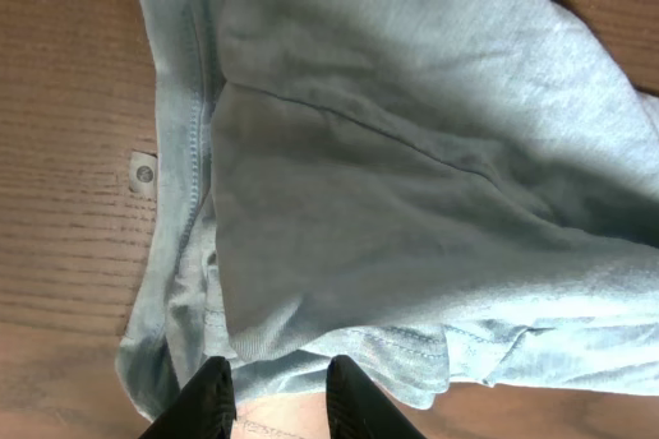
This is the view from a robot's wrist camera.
If the robot was trying to centre the small grey tag near 142,160, did its aim overshoot to the right?
yes

A stop to keep the small grey tag near 142,160 from being shoved away by the gripper should go on which side of the small grey tag near 142,160, right or left, in the camera's view?
left

